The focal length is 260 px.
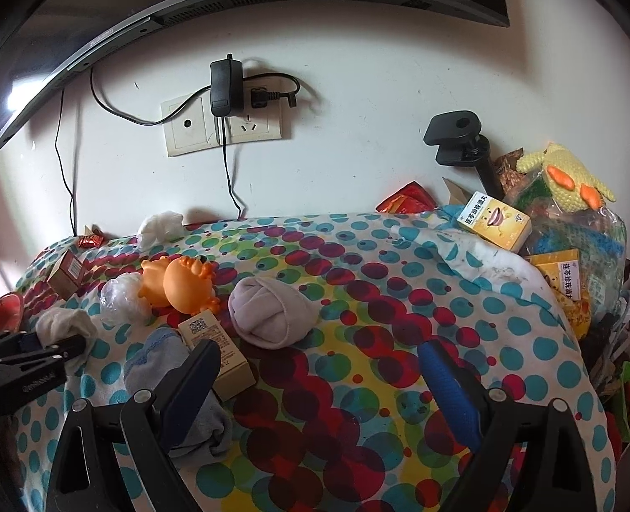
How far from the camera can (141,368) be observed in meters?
0.129

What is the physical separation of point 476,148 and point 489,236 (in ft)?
0.390

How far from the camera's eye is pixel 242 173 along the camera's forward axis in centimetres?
34.5

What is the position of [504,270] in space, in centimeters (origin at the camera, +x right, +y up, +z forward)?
(19.7, -1.2, 21.5)

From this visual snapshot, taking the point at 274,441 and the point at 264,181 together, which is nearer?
the point at 274,441

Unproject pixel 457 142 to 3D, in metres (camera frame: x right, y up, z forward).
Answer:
(0.170, 0.139, 0.252)

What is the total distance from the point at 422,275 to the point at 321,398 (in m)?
0.164

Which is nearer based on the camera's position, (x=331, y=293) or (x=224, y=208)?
(x=331, y=293)

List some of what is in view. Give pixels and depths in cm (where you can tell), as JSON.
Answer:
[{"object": "rolled grey sock", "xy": [271, 316], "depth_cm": 17.0}, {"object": "yellow knitted toy", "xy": [567, 174]}, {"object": "orange rubber toy", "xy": [183, 283], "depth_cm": 19.4}]

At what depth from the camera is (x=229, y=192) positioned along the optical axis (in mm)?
359

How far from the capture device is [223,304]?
0.228 metres

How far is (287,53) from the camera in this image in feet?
0.836

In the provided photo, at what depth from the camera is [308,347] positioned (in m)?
0.184

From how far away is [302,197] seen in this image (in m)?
0.371

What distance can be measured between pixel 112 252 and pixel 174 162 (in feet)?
0.595

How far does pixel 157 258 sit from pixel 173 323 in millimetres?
141

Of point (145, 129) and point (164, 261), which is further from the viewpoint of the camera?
point (145, 129)

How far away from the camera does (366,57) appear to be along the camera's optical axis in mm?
260
